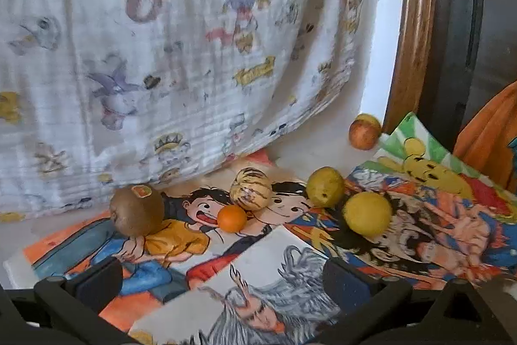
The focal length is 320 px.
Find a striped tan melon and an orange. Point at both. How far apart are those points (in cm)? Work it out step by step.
Striped tan melon: at (252, 186), depth ≈ 37.6 cm
Orange: at (233, 217), depth ≈ 35.4 cm
Difference across the image ≈ 4.2 cm
Depth difference = 37.6 - 35.4 = 2.2 cm
Distance = √(difference across the image² + depth difference²) = √(4.2² + 2.2²) = 4.7 cm
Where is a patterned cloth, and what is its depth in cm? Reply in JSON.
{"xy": [72, 44], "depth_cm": 23.0}
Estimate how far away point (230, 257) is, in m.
0.32
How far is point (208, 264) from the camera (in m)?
0.31
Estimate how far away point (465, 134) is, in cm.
69.0
